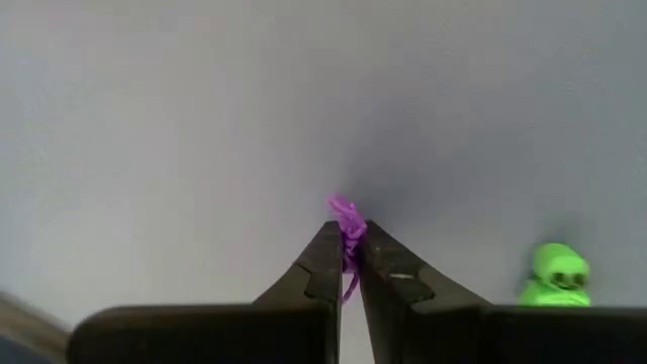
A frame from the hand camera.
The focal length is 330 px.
Pixel column 32, row 56 has a depth from the camera of 11.6 centimetres.
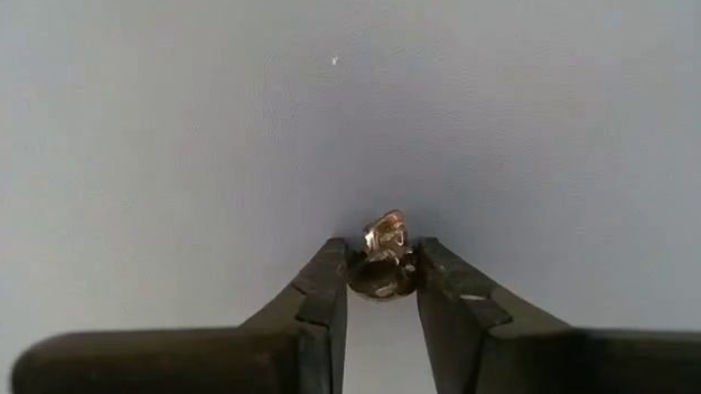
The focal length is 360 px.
Pixel column 140, row 127 has a depth from the camera of 9.6 centimetres.
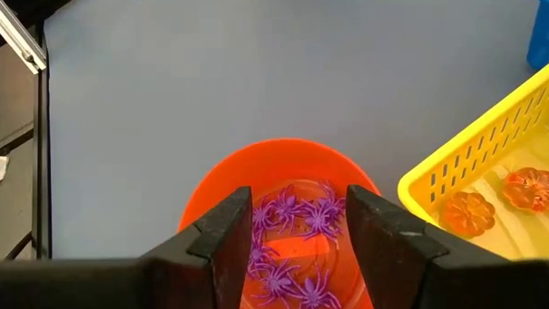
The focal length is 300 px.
Pixel column 259, row 274 has a depth from the camera of 18.6 centimetres.
